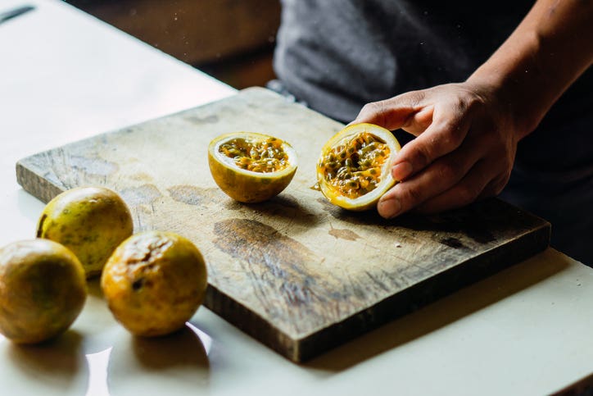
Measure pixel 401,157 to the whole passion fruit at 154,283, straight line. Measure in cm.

23.5 centimeters

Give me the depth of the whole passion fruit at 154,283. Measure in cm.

71.6 centimeters

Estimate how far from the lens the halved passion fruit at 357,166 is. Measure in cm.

89.5 centimeters

